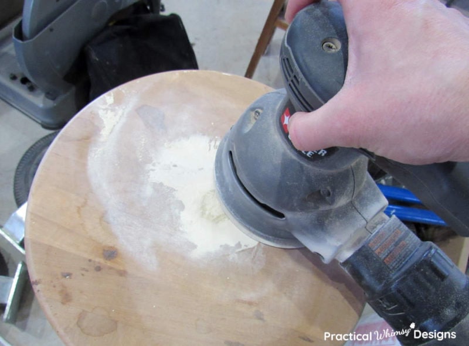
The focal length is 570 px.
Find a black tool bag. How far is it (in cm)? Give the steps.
Position in the image: (136, 51)
Edges: (87, 67), (186, 34)
Size in pixels = √((186 − 87)² + (67 − 34)²) = 104 px
Actual size ≈ 20.0 cm
Distance from the camera = focal length × actual size ÷ size in pixels = 570 × 20.0 ÷ 104 = 109.6 cm
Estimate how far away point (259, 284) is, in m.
0.693
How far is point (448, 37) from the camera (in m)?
0.491
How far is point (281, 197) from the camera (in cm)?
63.7
